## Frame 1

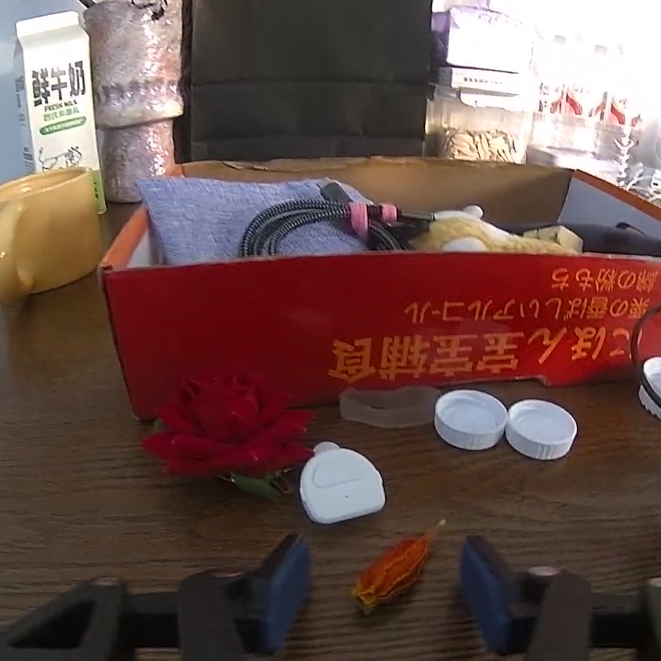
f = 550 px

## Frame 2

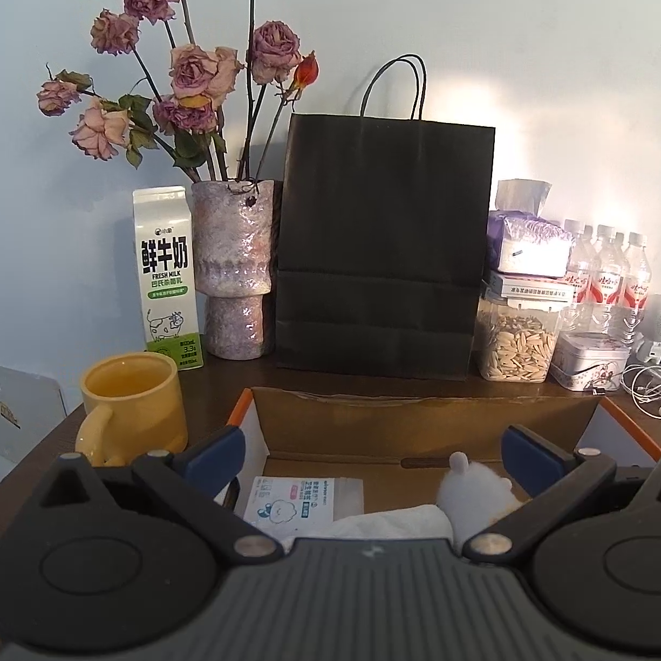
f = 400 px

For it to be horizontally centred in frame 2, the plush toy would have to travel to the left.
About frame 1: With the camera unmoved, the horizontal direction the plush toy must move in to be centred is left.
